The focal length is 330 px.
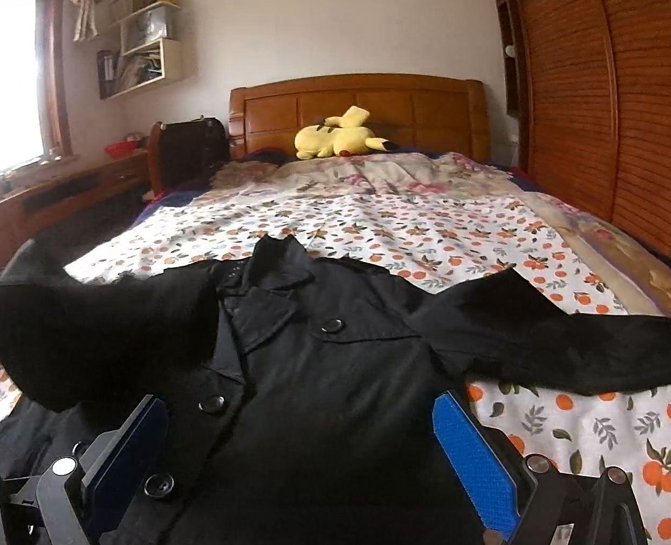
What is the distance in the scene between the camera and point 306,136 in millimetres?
1588

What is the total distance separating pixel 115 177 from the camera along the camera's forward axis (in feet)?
4.63

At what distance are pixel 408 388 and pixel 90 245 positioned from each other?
60.91 inches

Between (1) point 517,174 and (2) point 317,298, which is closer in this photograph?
(2) point 317,298

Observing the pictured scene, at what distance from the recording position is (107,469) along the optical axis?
0.06 meters

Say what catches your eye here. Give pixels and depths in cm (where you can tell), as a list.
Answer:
- wall shelf (145,46): 146.6 cm
- bed (408,217): 78.5 cm
- black coat (300,420): 24.1 cm
- louvred wardrobe (622,99)
- long desk (32,206): 91.3 cm
- orange-print sheet (622,446)

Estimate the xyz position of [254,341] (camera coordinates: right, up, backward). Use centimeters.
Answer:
(-9.0, -7.7, -35.5)

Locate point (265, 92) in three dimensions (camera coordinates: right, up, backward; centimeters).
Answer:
(-38.7, 108.2, -172.2)

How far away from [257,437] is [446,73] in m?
2.02

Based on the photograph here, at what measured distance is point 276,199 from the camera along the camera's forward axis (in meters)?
1.03

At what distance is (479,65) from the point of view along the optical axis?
153.6cm

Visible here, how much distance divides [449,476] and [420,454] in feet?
0.09

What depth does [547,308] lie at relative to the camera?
1.082 ft

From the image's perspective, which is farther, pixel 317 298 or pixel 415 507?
pixel 317 298

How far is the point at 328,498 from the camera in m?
0.17

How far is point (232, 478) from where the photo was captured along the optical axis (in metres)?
0.18

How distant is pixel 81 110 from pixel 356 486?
237.1cm
